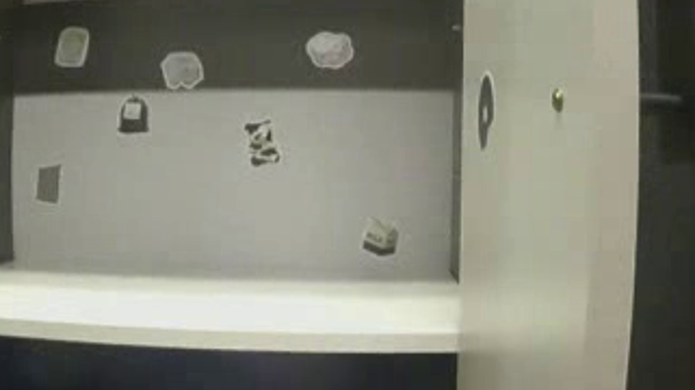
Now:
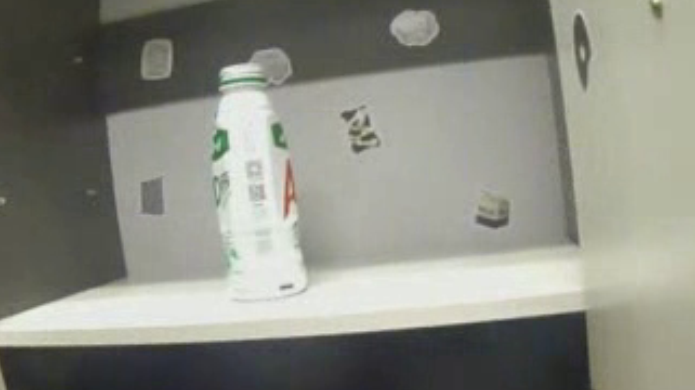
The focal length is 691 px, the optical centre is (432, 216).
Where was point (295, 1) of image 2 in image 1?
[217, 7]
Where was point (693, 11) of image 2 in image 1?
[591, 91]
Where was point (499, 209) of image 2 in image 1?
[387, 238]
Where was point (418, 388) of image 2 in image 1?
out of view
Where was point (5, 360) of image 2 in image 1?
out of view
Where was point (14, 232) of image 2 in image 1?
out of view
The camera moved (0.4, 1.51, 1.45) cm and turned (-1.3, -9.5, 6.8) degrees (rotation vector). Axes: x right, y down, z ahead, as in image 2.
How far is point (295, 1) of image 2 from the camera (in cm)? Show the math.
Match in image 1: (217, 7)
Lens distortion: too large to triangulate
Estimated depth ≈ 72.5 cm
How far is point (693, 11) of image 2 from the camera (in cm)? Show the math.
Match in image 1: (591, 91)
Lens distortion: too large to triangulate
Estimated depth ≈ 17.7 cm
